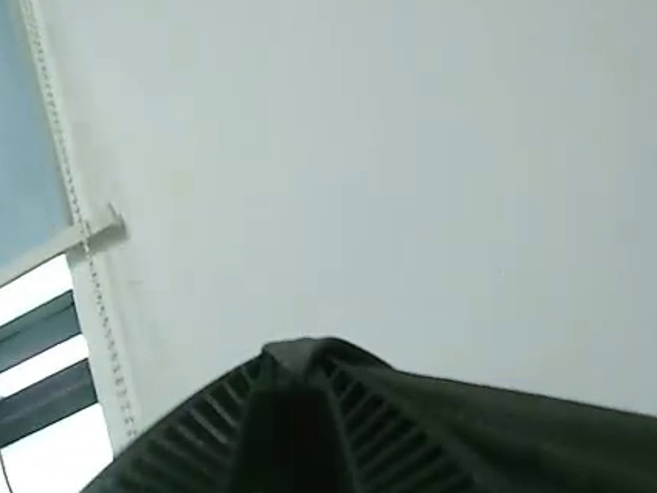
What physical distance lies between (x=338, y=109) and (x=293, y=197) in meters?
0.092

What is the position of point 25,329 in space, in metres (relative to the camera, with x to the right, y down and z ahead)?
(-0.281, 0.077, 0.656)

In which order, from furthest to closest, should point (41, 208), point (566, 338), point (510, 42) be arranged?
1. point (41, 208)
2. point (510, 42)
3. point (566, 338)

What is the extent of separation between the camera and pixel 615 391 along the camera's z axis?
52.8 cm

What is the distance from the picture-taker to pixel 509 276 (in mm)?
569

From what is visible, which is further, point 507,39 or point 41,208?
point 41,208

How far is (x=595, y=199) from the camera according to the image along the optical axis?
1.848 ft

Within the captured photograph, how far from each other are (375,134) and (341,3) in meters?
0.142

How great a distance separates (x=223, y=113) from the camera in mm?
664

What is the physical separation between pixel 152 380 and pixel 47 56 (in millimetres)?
367

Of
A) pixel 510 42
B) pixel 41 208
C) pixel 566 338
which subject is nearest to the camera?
pixel 566 338

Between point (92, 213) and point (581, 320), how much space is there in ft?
1.448

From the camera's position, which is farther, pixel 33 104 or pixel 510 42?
pixel 33 104

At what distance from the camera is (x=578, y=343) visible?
1.795 feet

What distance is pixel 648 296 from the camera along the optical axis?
21.41 inches

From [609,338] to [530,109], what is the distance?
0.200m

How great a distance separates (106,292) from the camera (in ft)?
2.064

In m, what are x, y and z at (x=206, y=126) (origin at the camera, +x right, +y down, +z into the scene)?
(-0.115, -0.114, 0.663)

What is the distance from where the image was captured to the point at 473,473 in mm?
93

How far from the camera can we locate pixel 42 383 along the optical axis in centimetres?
64.9

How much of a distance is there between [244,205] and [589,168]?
29.7 centimetres

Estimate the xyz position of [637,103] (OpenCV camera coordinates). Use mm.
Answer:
(253, -117, 571)
